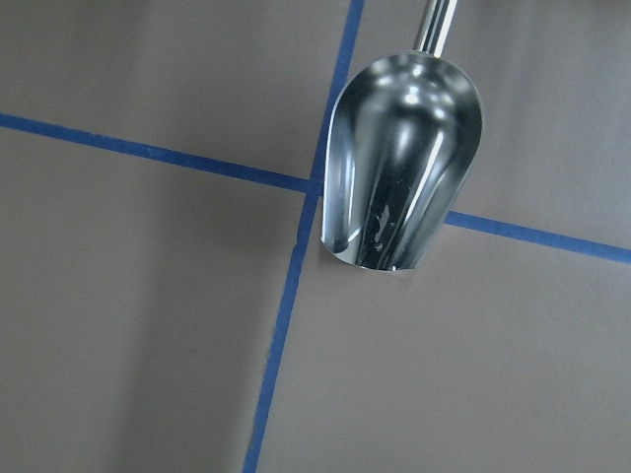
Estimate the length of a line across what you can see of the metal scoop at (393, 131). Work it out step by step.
Actual size ~ 9.7 cm
Opposite edges: (328, 124), (479, 142)
Size in the image = sqrt((479 - 328)**2 + (142 - 124)**2) = 152 px
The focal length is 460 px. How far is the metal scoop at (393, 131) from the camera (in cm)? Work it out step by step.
Depth = focal length * actual size / size in the image = 460 * 9.7 / 152 = 29.4 cm
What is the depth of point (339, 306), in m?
0.338
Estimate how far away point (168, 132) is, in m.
0.339
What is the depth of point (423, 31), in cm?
28.4
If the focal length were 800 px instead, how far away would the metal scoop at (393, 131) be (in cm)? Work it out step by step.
Depth = focal length * actual size / size in the image = 800 * 9.7 / 152 = 51.1 cm
